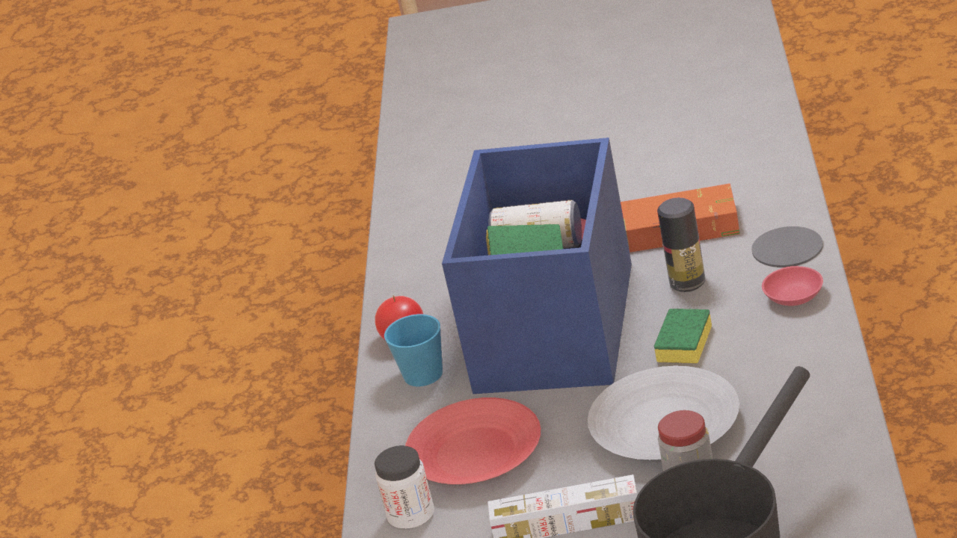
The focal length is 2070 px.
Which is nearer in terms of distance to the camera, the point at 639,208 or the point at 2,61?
the point at 639,208

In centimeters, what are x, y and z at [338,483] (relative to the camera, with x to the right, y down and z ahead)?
(-26.7, 40.9, 393.4)

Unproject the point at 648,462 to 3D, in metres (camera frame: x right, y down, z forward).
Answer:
(0.221, 0.251, 2.686)

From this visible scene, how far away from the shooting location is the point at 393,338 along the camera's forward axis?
2.934 metres

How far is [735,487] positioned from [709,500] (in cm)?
4.2

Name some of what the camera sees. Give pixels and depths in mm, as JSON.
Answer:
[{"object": "coaster", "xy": [786, 246], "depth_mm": 3041}, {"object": "bowl", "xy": [792, 285], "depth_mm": 2953}]

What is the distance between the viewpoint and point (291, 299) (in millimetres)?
4523

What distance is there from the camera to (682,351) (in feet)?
9.320

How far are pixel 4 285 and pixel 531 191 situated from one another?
7.041ft

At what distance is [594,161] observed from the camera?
9.795 feet

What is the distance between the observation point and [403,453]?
264.2 cm

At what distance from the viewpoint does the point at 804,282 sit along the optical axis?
2.950 metres

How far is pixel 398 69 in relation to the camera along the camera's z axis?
378.2cm

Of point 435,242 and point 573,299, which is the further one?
point 435,242

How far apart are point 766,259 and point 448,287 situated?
51.8 cm

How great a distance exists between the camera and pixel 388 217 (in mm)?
3340

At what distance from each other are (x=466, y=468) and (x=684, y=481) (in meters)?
0.342

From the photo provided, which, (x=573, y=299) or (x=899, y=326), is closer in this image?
(x=573, y=299)
